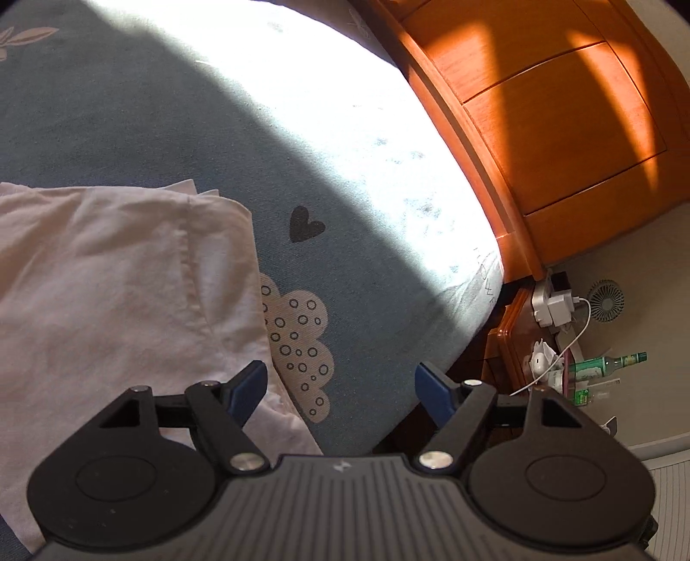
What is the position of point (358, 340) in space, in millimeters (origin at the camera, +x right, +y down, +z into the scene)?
(14, 42, 284)

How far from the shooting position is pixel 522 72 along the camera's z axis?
0.427 m

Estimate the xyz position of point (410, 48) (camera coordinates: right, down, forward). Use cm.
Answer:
(14.0, -50.4, 50.7)

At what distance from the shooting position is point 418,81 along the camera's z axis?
53.3cm

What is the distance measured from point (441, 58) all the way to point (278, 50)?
37.1cm

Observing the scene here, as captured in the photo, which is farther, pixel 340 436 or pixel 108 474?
pixel 340 436

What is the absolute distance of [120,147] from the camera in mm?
182

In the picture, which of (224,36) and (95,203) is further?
(224,36)

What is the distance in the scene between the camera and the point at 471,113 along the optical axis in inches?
20.32

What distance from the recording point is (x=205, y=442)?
0.228 ft

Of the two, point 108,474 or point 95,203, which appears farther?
point 95,203

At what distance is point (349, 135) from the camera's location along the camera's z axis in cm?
35.8

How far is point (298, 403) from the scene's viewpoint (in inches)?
9.19

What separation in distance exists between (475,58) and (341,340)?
594 mm

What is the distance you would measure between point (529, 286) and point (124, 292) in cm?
66.0

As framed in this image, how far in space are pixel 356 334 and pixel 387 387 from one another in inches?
2.38

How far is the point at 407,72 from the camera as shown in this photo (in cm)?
53.9
